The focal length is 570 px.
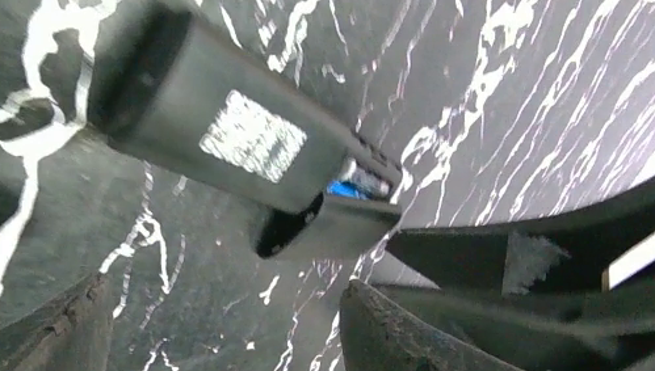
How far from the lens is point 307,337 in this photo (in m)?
0.309

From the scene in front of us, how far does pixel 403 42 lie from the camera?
0.750 feet

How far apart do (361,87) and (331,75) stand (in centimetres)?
2.0

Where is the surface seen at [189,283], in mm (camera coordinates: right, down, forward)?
(-52, 37, 209)

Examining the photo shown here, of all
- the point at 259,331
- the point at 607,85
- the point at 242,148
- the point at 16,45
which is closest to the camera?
the point at 16,45

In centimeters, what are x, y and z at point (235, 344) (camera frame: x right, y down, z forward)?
(-4.3, 7.4, 25.7)

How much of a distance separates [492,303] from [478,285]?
0.051 metres

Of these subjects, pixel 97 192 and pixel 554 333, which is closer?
pixel 97 192

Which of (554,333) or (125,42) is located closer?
(125,42)

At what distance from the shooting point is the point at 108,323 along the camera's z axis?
14.0cm

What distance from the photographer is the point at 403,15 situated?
0.219m

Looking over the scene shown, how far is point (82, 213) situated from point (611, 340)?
0.179m

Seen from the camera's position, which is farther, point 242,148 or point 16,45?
point 242,148

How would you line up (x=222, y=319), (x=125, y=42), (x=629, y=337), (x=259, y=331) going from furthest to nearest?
(x=259, y=331), (x=222, y=319), (x=629, y=337), (x=125, y=42)

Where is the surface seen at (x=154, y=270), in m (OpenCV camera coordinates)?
(-0.060, 0.029, 0.189)

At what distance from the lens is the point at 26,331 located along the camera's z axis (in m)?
0.093

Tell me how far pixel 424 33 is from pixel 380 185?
6.3 cm

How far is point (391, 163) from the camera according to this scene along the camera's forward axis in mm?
259

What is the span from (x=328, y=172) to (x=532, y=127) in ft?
0.710

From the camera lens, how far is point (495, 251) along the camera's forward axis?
0.267 m

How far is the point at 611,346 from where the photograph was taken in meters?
0.208

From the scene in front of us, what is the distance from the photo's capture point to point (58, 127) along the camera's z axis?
0.443 feet

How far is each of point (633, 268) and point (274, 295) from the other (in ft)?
0.485
